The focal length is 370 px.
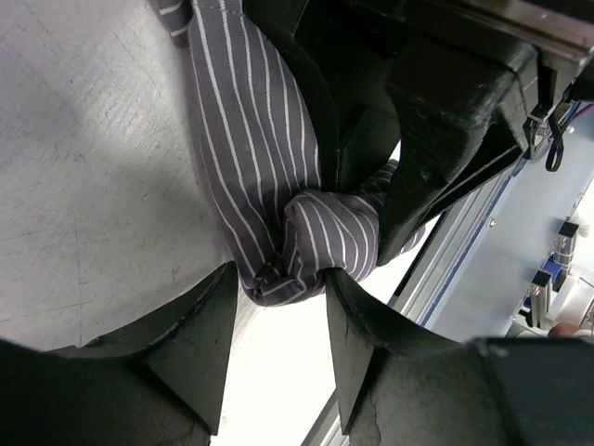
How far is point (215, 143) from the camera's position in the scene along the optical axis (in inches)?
5.11

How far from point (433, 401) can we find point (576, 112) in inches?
21.97

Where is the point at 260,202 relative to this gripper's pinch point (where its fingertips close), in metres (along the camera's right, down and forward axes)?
(-0.010, -0.028, 0.004)

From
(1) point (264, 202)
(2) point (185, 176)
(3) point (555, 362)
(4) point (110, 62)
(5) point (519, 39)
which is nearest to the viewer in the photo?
(3) point (555, 362)

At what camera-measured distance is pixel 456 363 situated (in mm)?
37

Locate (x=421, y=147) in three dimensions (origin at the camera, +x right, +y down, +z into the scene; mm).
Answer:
(37, -24, 108)

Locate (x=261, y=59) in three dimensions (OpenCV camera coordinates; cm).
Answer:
(-1.2, -5.7, 12.4)

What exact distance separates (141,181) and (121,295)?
0.140 ft

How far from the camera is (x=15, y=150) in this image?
0.095 meters

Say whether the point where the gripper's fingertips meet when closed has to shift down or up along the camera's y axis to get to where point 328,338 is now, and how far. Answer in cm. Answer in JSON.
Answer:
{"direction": "down", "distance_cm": 5.8}

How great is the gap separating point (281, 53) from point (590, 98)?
1.282 feet

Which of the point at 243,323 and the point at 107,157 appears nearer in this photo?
the point at 107,157

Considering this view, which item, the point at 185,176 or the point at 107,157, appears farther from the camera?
the point at 185,176

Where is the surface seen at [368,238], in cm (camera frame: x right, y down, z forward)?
(3.1, 0.5, 15.7)

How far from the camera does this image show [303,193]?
0.511ft

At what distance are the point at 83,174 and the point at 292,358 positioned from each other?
0.540ft

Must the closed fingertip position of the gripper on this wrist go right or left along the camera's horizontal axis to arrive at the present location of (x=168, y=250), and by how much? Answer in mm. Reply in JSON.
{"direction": "left", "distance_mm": 43}

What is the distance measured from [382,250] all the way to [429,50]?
0.339 feet

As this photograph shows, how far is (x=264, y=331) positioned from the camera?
196 millimetres

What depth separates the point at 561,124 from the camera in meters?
0.431

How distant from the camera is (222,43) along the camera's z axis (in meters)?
0.112

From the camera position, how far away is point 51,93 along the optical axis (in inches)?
3.77

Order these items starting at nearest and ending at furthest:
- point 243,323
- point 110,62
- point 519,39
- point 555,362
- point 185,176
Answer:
point 555,362
point 519,39
point 110,62
point 185,176
point 243,323

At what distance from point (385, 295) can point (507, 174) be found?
215mm

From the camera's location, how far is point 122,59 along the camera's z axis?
0.104m

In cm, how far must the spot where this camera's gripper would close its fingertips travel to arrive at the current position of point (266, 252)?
1.6

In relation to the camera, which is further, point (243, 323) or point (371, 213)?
point (243, 323)
